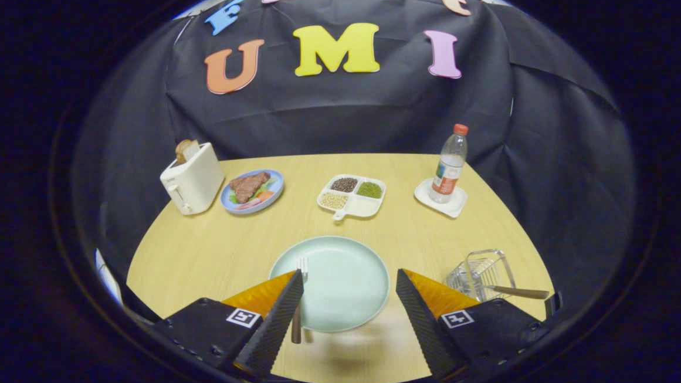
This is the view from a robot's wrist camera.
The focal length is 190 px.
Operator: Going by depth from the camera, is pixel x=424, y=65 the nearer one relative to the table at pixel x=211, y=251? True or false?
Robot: False.
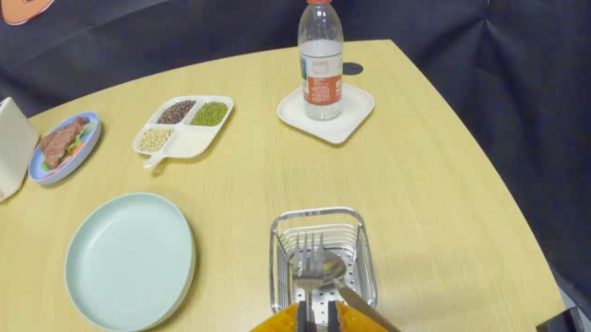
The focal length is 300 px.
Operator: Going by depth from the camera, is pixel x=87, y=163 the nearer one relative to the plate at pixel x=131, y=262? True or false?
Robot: False.
